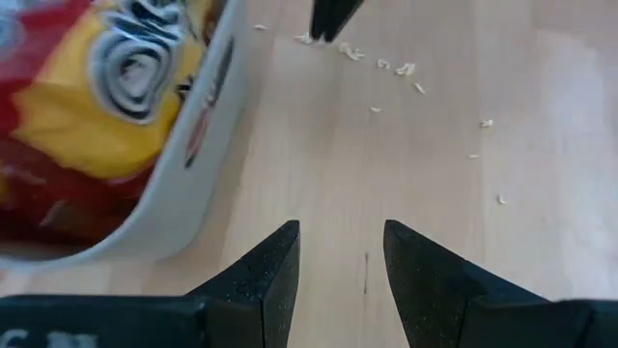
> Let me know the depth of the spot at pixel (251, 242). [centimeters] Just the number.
16.3
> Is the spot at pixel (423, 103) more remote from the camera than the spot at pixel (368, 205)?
Yes
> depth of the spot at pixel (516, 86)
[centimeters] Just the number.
21.9
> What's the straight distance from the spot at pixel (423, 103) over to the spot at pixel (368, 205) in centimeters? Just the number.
8.1
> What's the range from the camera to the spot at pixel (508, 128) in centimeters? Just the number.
20.6
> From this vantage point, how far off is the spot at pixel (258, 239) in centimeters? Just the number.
16.4
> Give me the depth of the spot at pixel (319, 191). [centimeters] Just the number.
17.7
